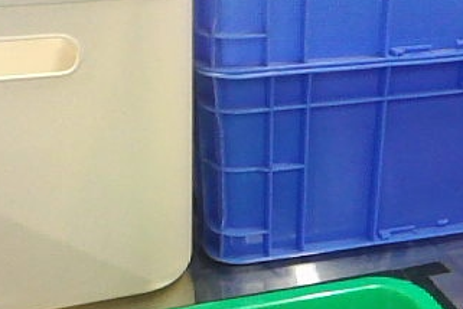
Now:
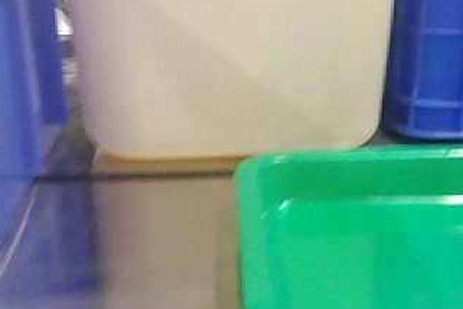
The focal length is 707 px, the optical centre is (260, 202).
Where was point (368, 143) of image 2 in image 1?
[183, 276]
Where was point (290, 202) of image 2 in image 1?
out of view
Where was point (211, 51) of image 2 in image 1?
[10, 222]
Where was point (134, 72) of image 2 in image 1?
out of view
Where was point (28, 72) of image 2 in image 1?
out of view
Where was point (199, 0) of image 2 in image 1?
out of view
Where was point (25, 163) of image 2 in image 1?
out of view
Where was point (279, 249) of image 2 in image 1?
out of view
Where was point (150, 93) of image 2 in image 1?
out of view
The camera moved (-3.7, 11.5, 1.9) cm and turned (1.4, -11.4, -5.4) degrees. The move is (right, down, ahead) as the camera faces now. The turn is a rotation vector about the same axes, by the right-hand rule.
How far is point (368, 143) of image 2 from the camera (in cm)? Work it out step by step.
In image 1: (183, 276)
Lens distortion: small
Without the rotation = (183, 276) rotated by (-1.4, 11.4, 5.4) degrees = (316, 292)
Parallax in y = 292 - 143 = 149 px
Pixels from centre = 292 - 202 = 90 px
Depth = (focal length * move down - pixels from centre * move ahead) / parallax = (707 * 11.5 - 90 * 1.9) / 149 = (8130.5 - 171) / 149 = 7959.5 / 149 = 53.4 cm
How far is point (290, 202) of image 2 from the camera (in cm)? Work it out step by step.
In image 1: out of view, so can't triangulate
Depth by eye: about 43.8 cm
